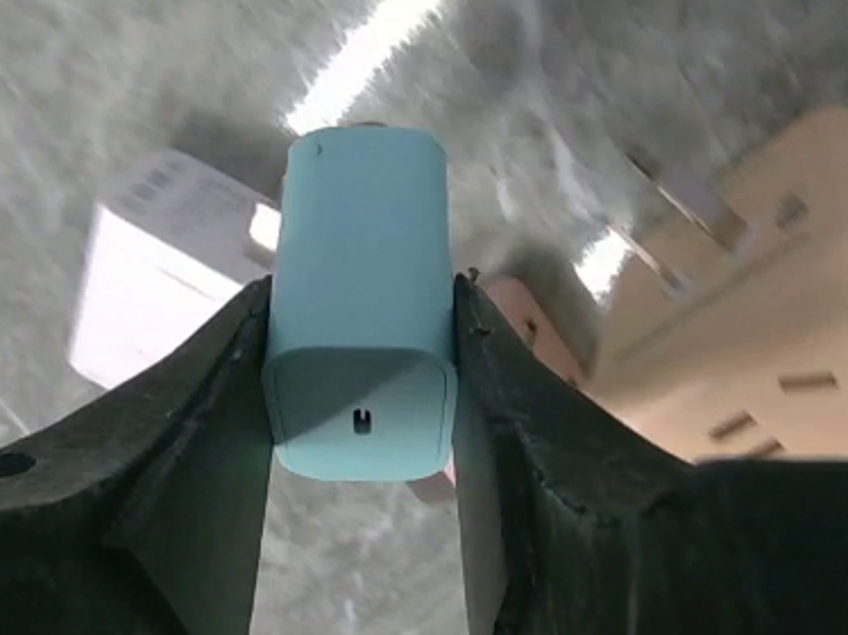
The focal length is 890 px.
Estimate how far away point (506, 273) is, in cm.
20.7
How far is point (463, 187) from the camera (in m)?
0.200
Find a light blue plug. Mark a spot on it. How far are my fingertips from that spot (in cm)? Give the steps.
Where the fingertips would meet: at (364, 306), depth: about 14.9 cm
Light blue plug: at (361, 302), depth: about 12.6 cm
Forward = object depth - fingertip depth = 12.6 - 14.9 = -2.3 cm
Right of the fingertips: about 0.0 cm
Down from the fingertips: about -0.3 cm
Total distance = sqrt(forward^2 + right^2 + down^2) = sqrt((-2.3)^2 + 0.0^2 + (-0.3)^2) = 2.3 cm
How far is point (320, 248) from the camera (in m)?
0.130
